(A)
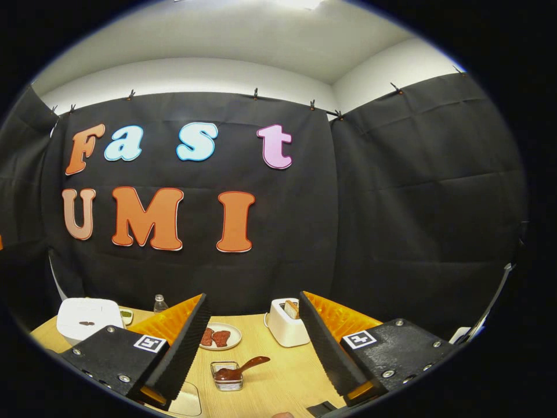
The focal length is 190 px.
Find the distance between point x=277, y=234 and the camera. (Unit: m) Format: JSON {"result_m": 0.904}
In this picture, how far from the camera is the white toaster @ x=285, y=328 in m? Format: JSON {"result_m": 0.502}
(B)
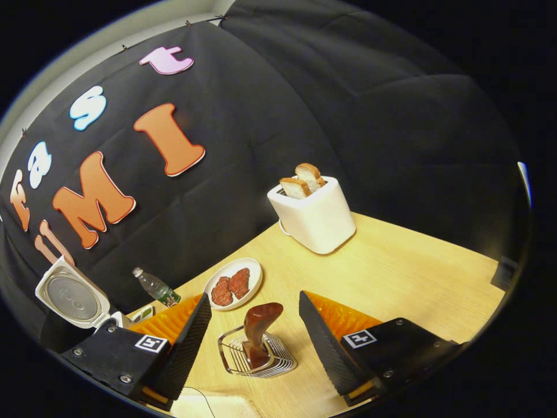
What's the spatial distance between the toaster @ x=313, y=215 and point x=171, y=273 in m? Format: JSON {"result_m": 0.641}
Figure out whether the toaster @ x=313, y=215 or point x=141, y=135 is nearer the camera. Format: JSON {"result": "toaster @ x=313, y=215"}
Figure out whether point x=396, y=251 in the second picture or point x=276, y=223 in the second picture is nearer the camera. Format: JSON {"result": "point x=396, y=251 in the second picture"}
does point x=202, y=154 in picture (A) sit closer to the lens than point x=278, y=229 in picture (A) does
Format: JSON {"result": true}
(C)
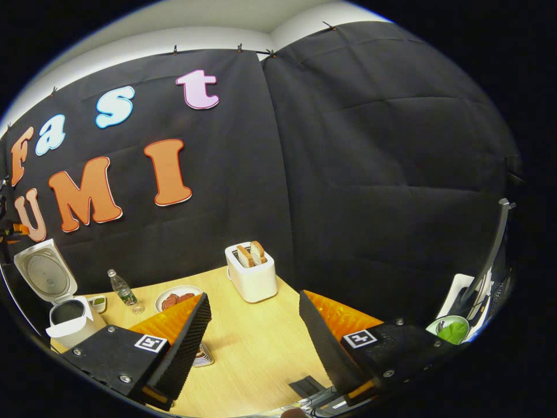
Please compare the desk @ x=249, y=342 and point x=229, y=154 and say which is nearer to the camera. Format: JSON {"result": "desk @ x=249, y=342"}
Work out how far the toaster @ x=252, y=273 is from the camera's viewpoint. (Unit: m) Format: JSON {"result_m": 0.512}
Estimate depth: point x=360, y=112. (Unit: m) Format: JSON {"result_m": 0.576}
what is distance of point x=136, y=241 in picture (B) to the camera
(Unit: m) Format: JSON {"result_m": 0.548}
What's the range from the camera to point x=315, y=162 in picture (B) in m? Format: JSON {"result_m": 0.782}
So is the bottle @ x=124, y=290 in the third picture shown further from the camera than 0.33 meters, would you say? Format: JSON {"result": true}
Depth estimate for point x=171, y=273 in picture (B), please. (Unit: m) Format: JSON {"result_m": 0.631}
